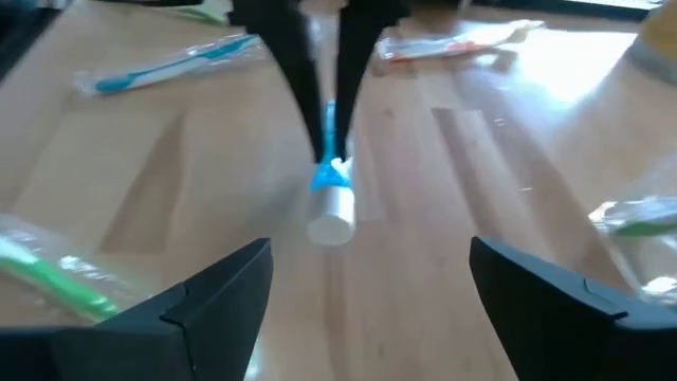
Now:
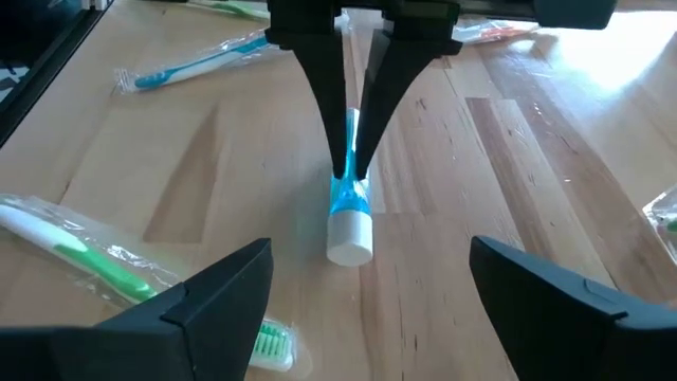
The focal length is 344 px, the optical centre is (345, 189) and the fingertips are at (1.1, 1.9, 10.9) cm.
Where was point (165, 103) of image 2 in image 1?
[127, 108]
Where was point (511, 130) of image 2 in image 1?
[475, 141]
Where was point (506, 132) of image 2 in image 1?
[470, 142]
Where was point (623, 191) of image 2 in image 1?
[577, 200]
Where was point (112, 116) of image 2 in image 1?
[70, 121]
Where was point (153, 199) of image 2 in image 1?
[112, 208]
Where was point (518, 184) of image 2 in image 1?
[480, 193]
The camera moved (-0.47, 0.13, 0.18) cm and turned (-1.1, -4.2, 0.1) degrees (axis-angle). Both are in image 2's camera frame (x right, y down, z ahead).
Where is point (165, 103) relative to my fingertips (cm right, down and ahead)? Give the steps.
In image 1: (127, 108)
Lens distortion: small
Without the rotation = (127, 108) rotated by (1.1, 4.2, -0.1) degrees = (160, 105)
Shift in x = 160 − 165 = -5 px, too small to triangulate
Depth ≈ 24.4 cm
Right of the camera ≈ -12.9 cm
Down from the camera ≈ -6.2 cm
Offset = (right, down, depth) − fingertips = (-12.9, -6.2, 24.4) − (1.1, 1.9, 10.9) = (-14.0, -8.1, 13.5) cm
Between the fingers? no
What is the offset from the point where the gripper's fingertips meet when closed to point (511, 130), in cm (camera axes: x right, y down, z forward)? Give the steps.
In image 1: (475, 141)
Lens distortion: small
Without the rotation = (475, 141) rotated by (1.1, 4.2, -0.1) degrees = (505, 132)
Shift in x = 505 − 511 = -6 px, too small to triangulate
Depth ≈ 25.6 cm
Right of the camera = (x − centre x) × depth ÷ focal length = (511 − 345) × 25.6 ÷ 344 = 12.4 cm
Down from the camera = (y − centre y) × depth ÷ focal length = (130 − 189) × 25.6 ÷ 344 = -4.4 cm
Offset = (right, down, depth) − fingertips = (12.4, -4.4, 25.6) − (1.1, 1.9, 10.9) = (11.3, -6.3, 14.7) cm
Between the fingers? no
